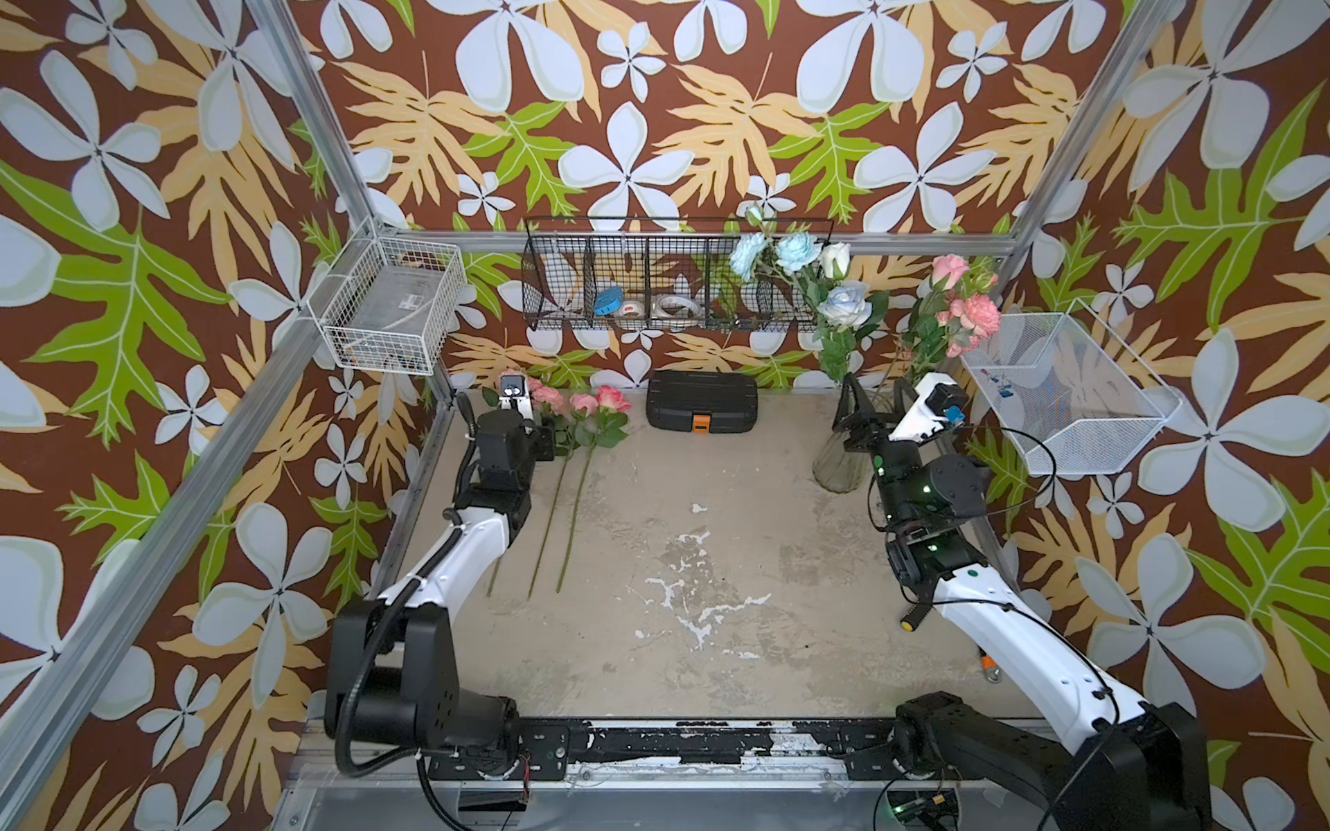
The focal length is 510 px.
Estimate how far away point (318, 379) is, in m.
0.806
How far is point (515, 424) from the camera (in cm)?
65.8
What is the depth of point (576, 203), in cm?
91.3
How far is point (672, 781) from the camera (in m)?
0.745
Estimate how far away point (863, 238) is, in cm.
96.4
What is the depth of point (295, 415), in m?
0.754
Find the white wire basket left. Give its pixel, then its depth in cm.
(388, 306), 86.5 cm
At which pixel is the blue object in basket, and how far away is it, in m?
(608, 301), 0.964 m
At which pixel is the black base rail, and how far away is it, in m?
(536, 751), 0.753 m
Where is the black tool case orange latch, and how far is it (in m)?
(701, 402), 1.150 m
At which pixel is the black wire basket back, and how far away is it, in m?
(601, 273), 0.991 m
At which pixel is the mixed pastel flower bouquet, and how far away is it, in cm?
(843, 307), 78.7 cm
